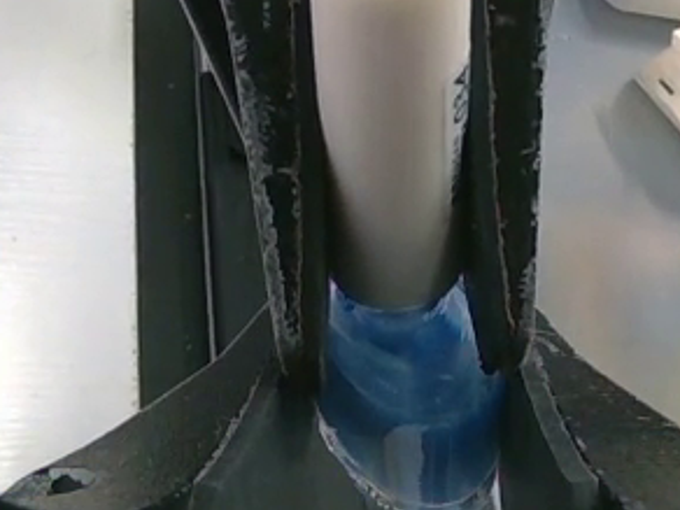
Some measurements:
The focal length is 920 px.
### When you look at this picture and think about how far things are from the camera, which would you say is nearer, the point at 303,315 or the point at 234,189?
the point at 303,315

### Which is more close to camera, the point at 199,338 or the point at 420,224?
the point at 420,224

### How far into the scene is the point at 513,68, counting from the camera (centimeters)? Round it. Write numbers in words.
nine centimetres

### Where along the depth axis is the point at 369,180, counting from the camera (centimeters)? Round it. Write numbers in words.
nine centimetres

